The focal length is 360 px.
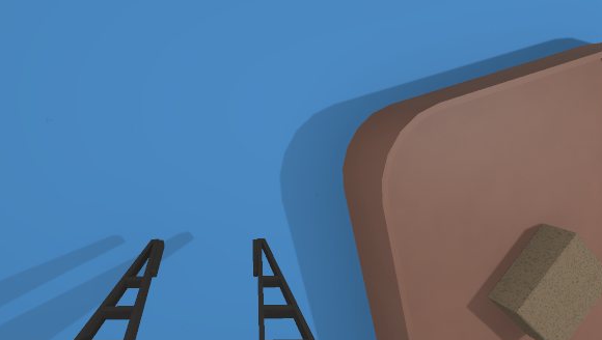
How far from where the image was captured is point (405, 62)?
0.658 ft

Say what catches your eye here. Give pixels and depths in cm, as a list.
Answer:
- box [551,286]: 23.5 cm
- tray [492,200]: 23.6 cm

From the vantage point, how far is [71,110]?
14.1 centimetres

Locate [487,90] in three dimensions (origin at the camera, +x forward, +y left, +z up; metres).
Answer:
(0.178, -0.084, 0.037)

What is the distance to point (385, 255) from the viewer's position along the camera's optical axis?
17.9 centimetres

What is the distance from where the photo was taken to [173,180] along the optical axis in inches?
6.41

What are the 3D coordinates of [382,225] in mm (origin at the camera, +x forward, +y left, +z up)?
(172, -36, -26)

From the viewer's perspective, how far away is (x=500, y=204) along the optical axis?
239 mm

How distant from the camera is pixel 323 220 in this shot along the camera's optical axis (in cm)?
19.7

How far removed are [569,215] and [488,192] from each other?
0.237 ft

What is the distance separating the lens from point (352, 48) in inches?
7.38

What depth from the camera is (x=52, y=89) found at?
0.138m
